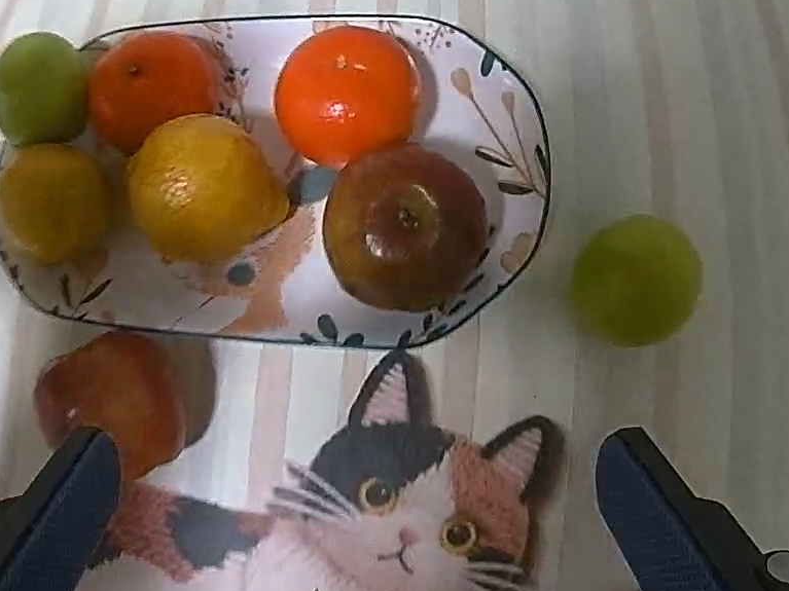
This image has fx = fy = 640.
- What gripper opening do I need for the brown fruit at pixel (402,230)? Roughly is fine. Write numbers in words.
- Six centimetres
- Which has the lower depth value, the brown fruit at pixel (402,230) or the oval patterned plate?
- The brown fruit
